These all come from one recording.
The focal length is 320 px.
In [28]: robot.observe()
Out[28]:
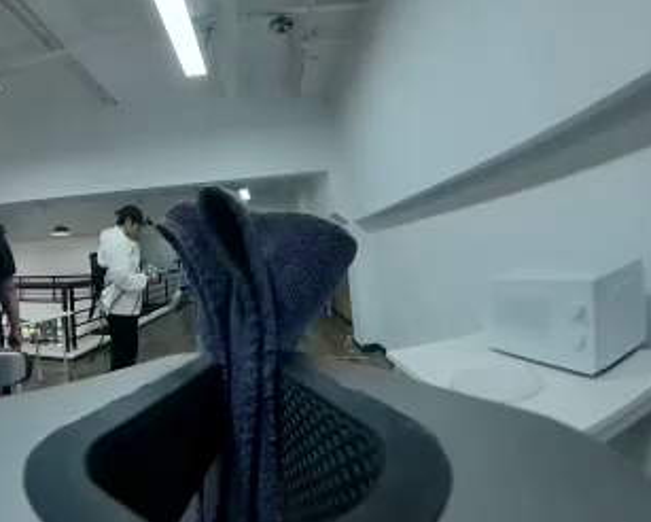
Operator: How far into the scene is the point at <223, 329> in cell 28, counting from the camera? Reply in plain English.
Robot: 0.1 m or so.
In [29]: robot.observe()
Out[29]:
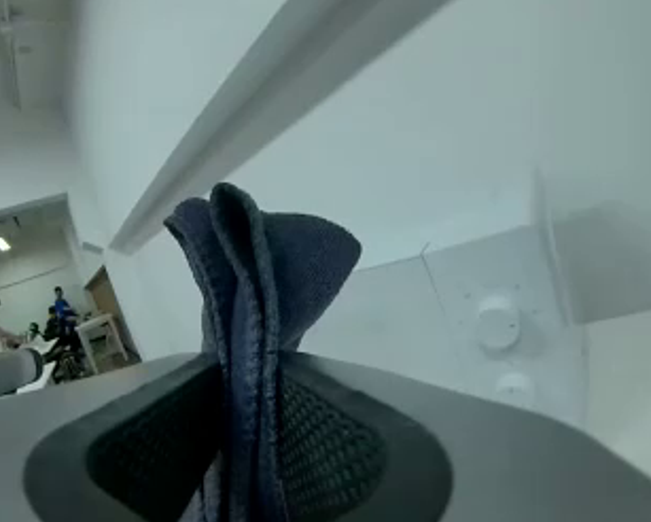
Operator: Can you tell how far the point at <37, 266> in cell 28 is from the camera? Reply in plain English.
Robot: Its depth is about 4.2 m.
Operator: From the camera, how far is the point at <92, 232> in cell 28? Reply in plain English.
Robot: It's roughly 4.4 m from the lens.
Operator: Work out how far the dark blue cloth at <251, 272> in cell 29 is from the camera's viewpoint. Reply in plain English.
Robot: Its depth is about 0.1 m.
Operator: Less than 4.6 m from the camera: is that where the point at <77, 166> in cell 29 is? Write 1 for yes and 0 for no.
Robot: 1
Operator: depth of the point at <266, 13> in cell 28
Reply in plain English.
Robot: The point at <266, 13> in cell 28 sits about 2.0 m away.
